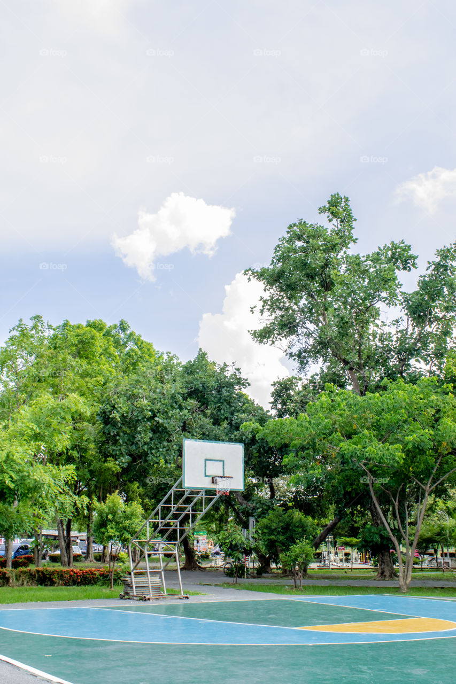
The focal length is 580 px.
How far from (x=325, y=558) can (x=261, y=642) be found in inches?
1276

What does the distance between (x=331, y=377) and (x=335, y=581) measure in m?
9.22

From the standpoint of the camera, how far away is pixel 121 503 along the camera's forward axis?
63.4ft

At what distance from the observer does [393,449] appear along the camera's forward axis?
18.6m

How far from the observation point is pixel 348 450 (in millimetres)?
18969

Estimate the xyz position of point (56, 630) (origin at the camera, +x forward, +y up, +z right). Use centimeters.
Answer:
(1157, -573, -340)

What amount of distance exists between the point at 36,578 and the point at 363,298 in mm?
17160

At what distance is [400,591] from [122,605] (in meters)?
10.1

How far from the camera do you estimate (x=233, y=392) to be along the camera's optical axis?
29.9 meters

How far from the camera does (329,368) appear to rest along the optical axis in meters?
28.4

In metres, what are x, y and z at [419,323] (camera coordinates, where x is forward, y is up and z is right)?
(26.06, 0.85, 8.58)

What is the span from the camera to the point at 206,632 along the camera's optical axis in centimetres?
1132

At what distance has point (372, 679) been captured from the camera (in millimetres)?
7340

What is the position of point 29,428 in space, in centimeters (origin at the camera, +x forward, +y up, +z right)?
(1922, -285, -655)

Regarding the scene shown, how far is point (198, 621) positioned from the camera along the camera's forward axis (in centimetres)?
1302

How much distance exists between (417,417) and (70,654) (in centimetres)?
1439

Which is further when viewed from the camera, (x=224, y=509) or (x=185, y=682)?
(x=224, y=509)

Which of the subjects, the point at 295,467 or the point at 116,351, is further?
the point at 116,351

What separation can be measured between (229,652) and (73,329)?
24.1 m

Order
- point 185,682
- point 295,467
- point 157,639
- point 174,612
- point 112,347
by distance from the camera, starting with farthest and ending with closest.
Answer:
point 112,347
point 295,467
point 174,612
point 157,639
point 185,682

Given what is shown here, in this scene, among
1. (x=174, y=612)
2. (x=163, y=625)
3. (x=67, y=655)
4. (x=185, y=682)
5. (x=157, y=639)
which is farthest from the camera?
(x=174, y=612)

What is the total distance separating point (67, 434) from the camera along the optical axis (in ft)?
70.6

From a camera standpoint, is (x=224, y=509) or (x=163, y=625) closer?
(x=163, y=625)
